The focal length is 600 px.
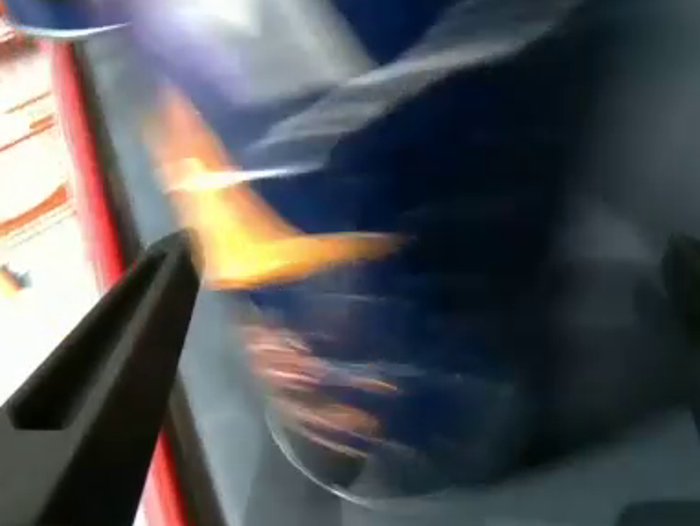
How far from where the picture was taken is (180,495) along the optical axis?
0.161m

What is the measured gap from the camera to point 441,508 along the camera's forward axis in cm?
15.4

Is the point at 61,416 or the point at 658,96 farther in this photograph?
the point at 658,96

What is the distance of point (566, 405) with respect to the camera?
165 millimetres

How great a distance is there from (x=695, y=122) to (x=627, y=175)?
0.136ft

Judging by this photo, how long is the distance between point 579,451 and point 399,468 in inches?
1.95

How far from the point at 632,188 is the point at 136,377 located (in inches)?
6.88

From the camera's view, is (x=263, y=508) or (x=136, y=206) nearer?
(x=263, y=508)

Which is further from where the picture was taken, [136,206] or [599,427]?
[136,206]

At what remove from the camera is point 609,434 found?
0.159 m

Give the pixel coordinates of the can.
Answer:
(416, 252)

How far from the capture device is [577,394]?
16.7 centimetres

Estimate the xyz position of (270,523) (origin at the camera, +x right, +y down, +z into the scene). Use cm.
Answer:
(-2.0, 6.8, 15.7)

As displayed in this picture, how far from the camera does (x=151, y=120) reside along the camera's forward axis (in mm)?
251

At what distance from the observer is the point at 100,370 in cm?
9.1

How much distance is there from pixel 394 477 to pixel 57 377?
9.3cm

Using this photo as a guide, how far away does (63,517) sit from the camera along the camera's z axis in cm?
7.2

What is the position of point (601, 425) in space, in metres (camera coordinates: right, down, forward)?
(0.070, 0.045, 0.161)
